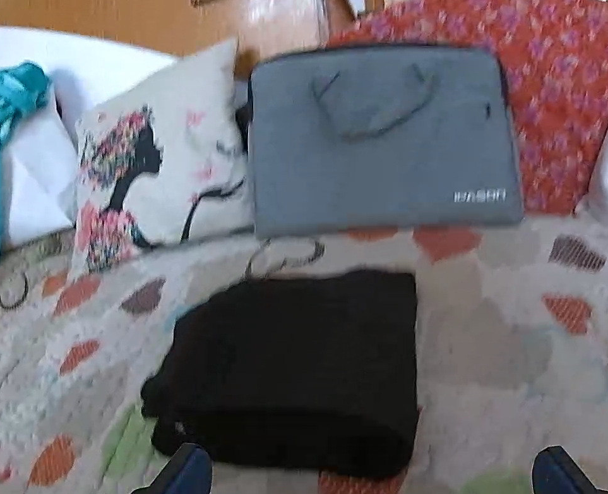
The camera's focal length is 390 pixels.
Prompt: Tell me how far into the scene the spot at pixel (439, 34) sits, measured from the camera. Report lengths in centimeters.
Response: 50.7

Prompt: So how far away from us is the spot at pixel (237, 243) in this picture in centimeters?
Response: 56.9

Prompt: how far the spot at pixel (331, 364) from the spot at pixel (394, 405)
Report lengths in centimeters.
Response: 5.2

